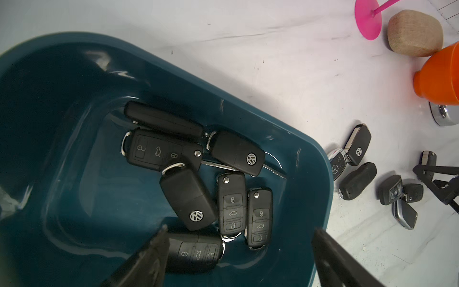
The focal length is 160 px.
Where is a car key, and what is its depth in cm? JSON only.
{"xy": [184, 188], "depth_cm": 13.9}
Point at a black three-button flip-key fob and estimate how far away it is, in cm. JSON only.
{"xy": [232, 192], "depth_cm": 16.7}
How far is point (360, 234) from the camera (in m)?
0.28
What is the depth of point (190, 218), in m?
0.15
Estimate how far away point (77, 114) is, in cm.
12.5
